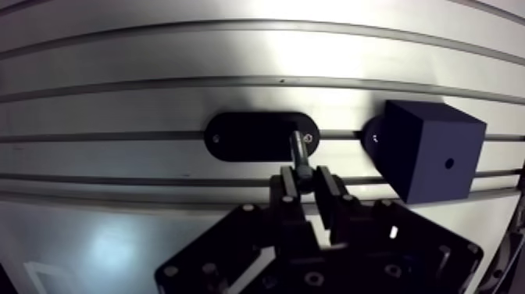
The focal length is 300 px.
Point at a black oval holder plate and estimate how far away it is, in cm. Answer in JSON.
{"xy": [247, 136], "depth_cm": 25.9}
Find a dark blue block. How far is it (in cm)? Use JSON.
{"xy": [433, 136], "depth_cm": 20.4}
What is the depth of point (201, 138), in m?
0.278
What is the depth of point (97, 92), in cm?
25.9
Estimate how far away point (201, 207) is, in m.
0.299
